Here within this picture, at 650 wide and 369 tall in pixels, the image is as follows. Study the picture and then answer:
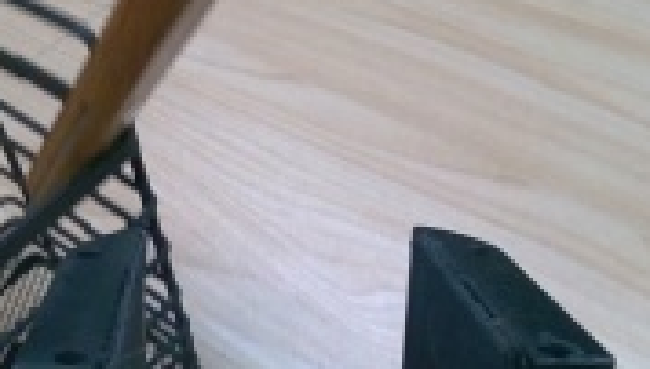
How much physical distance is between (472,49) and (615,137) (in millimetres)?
75

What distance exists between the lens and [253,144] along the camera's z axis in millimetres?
334

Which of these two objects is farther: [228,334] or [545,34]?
[545,34]

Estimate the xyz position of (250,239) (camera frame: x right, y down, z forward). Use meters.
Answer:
(-0.029, 0.021, 0.299)

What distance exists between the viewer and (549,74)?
13.96 inches

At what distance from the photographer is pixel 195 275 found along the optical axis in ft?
0.94

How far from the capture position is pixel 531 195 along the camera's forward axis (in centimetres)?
30.8

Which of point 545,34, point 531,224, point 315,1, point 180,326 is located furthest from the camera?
point 315,1

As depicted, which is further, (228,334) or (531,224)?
(531,224)

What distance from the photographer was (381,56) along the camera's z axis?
36.8 cm

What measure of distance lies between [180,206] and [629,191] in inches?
6.58

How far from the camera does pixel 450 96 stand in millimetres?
348

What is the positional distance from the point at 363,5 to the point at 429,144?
101 mm

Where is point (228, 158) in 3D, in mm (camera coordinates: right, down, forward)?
(-41, -10, 328)

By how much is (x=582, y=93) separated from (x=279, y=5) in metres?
0.15

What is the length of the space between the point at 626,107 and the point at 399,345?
5.74 inches

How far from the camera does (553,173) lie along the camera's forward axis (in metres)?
0.32

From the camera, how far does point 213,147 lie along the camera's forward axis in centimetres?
33.3

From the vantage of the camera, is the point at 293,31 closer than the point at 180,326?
No

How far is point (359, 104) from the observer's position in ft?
1.14

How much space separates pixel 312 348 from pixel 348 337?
13 millimetres

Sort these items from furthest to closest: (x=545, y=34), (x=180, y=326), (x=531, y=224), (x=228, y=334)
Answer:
(x=545, y=34) > (x=531, y=224) > (x=228, y=334) > (x=180, y=326)

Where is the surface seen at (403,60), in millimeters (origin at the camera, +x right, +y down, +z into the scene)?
(33, -55, 366)
